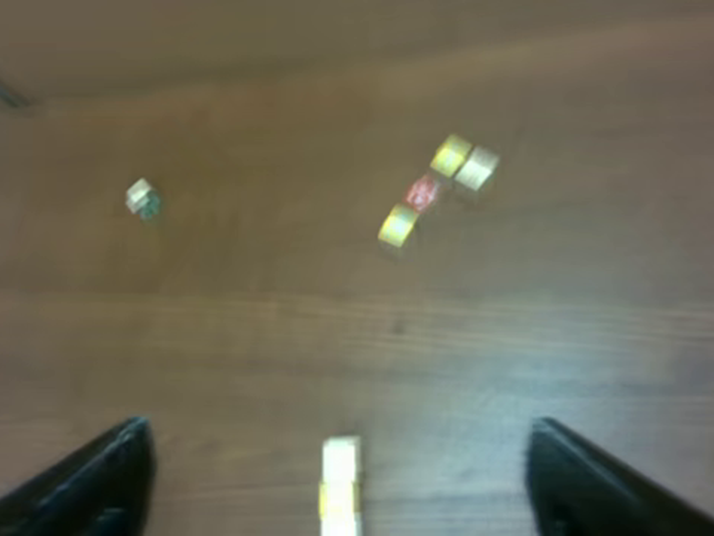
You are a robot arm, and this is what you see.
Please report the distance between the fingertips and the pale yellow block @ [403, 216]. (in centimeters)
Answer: 43.8 cm
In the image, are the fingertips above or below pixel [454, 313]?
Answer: below
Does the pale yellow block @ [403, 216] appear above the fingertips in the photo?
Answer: yes
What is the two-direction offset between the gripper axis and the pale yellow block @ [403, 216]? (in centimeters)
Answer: right: 6.7 cm; down: 9.6 cm
